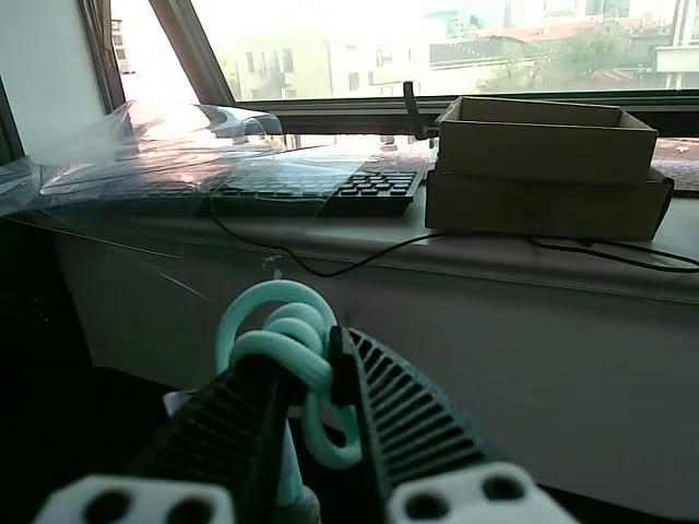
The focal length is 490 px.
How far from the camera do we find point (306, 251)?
45.6cm

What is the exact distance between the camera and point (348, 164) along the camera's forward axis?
557 mm

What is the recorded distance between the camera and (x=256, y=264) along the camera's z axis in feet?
1.689

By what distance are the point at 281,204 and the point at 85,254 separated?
32.2cm

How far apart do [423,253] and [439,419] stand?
1.064 feet

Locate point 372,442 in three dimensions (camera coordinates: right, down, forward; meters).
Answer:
(0.002, 0.034, 0.092)

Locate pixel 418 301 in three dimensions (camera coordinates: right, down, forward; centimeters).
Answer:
(5.3, 3.7, 45.8)

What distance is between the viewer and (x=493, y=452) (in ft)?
0.285

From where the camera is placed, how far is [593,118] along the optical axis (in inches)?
18.65

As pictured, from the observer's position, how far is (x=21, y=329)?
2.197ft

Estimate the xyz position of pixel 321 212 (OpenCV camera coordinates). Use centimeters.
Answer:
(-3.9, -4.8, 47.3)

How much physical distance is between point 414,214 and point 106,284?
42.8 centimetres

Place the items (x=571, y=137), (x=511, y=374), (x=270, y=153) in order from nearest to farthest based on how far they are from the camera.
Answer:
(x=571, y=137), (x=511, y=374), (x=270, y=153)

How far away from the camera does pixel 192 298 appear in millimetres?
586

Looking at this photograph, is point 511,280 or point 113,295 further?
point 113,295

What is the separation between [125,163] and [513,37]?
20.99 inches

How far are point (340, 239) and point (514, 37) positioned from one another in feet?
1.446

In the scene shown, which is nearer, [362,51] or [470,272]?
[470,272]

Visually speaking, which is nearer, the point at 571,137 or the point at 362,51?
the point at 571,137

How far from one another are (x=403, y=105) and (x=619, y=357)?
1.653 feet

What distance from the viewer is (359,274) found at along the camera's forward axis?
46.8cm

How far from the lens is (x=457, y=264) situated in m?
0.412

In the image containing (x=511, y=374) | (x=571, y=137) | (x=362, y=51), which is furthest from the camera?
(x=362, y=51)
